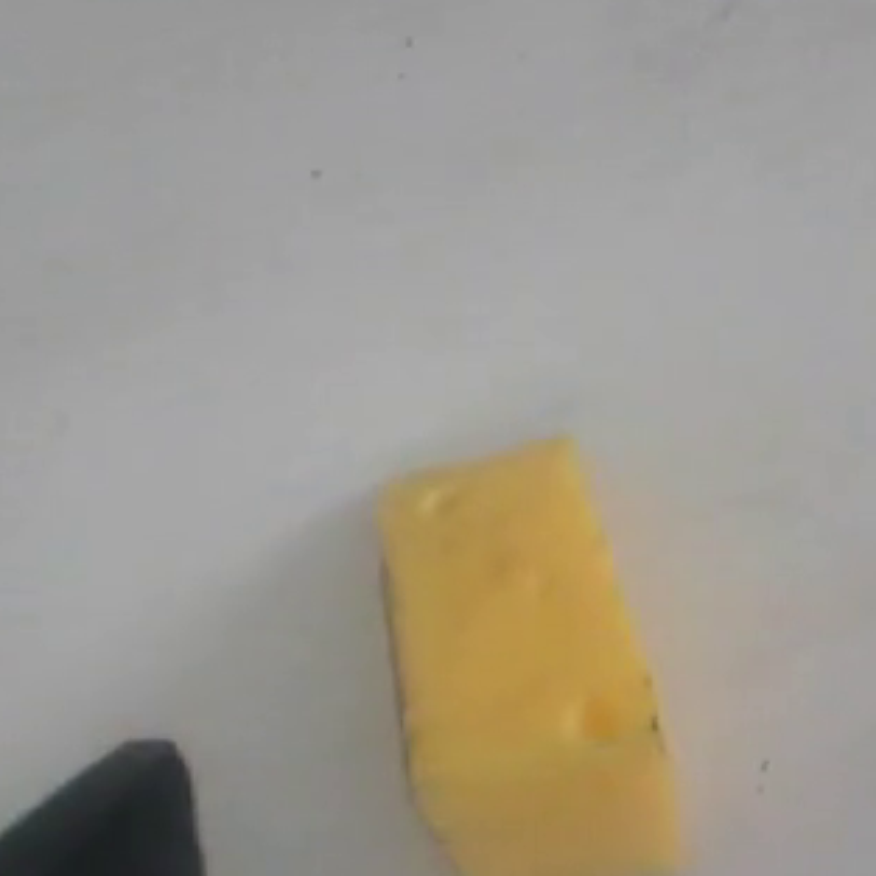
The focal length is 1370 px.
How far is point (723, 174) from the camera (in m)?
0.246
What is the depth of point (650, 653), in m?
0.226
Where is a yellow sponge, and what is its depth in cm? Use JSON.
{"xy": [524, 670], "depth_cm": 18.7}
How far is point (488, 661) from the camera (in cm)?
18.8
